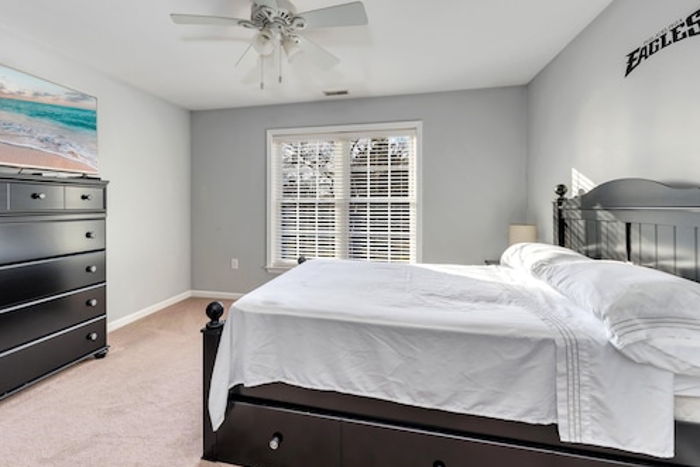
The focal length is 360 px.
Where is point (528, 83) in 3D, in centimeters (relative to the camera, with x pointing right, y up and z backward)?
(184, 157, -383)

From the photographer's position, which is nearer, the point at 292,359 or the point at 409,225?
the point at 292,359

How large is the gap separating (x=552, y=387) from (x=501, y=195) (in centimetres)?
297

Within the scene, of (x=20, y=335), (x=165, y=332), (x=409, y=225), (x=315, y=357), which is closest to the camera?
(x=315, y=357)

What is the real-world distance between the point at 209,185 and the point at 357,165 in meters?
1.99

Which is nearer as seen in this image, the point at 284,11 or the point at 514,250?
the point at 284,11

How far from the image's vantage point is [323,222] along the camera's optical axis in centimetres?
450

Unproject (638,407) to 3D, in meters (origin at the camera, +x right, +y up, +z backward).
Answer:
(0.96, -0.58, -1.31)

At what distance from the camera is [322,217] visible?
4.50 metres

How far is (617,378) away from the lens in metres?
1.33

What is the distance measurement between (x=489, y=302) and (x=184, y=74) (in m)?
3.28

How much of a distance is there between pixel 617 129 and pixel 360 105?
2.57 metres

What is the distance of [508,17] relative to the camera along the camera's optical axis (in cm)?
247

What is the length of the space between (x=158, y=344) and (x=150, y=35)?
255cm

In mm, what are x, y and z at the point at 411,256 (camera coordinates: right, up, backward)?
(697, -255, -4319)

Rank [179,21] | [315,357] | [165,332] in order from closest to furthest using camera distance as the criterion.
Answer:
1. [315,357]
2. [179,21]
3. [165,332]

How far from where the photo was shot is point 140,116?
3.69 metres

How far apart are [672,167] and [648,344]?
3.57ft

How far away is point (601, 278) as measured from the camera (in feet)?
5.23

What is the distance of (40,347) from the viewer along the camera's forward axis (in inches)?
91.0

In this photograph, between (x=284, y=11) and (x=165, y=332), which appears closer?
(x=284, y=11)

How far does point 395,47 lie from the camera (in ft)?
9.40

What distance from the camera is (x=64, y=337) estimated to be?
249 centimetres
